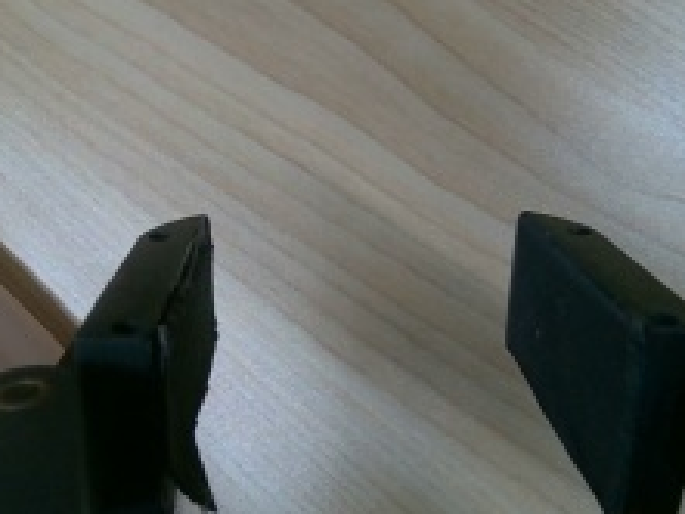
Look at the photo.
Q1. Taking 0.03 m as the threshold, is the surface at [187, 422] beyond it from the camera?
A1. Yep.

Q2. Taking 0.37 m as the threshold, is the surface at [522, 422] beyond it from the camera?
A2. Nope.

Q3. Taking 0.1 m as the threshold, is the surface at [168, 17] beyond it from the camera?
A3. Yep.

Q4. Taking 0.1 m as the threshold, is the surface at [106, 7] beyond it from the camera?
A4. Yep.

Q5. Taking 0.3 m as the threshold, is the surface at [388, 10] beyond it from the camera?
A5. Nope.

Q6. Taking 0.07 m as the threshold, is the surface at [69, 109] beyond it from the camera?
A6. Yep.

